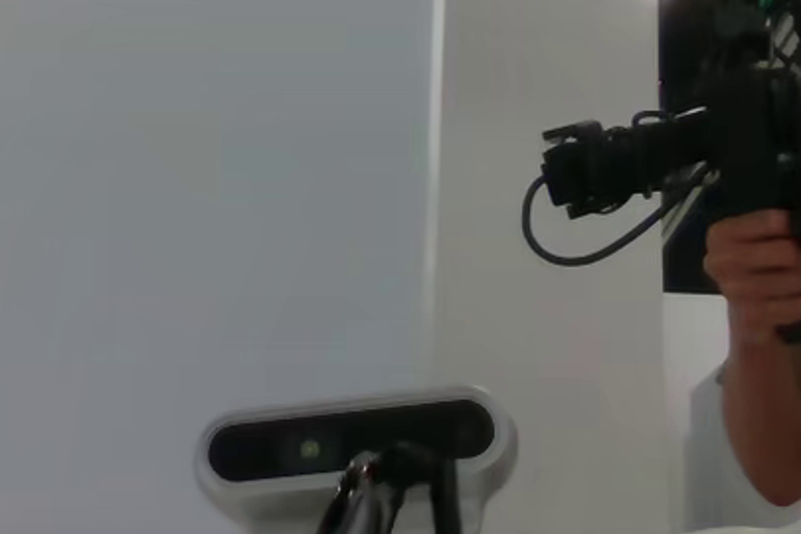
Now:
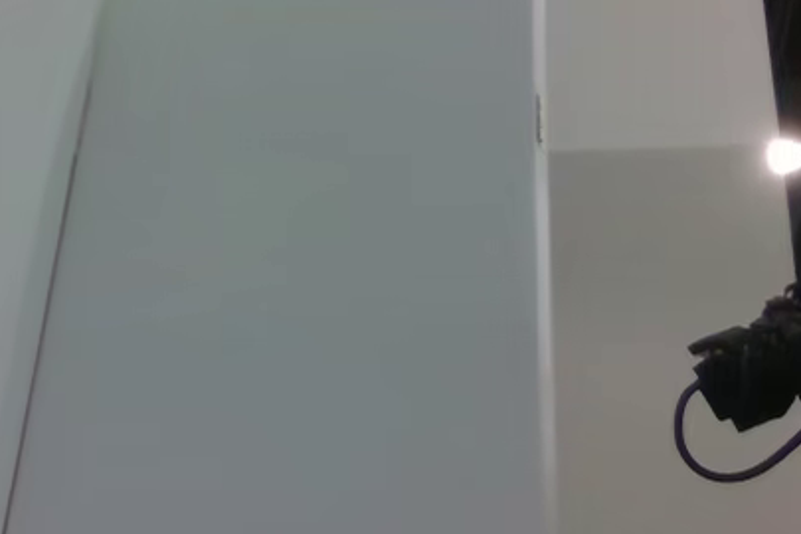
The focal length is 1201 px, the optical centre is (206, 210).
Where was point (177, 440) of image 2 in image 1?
[57, 237]
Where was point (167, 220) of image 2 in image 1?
[49, 8]
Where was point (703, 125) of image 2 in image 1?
out of view
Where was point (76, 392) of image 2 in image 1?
out of view
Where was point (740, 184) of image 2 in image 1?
out of view
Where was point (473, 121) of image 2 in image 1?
out of view
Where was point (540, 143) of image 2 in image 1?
out of view
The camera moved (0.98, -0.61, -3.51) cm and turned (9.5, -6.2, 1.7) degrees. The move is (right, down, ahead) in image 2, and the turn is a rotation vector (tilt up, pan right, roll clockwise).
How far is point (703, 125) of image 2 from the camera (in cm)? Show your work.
Match in image 1: out of view, so can't triangulate
Depth by eye ≈ 194.2 cm
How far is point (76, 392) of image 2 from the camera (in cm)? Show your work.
Match in image 1: out of view, so can't triangulate
Depth by eye ≈ 87.7 cm
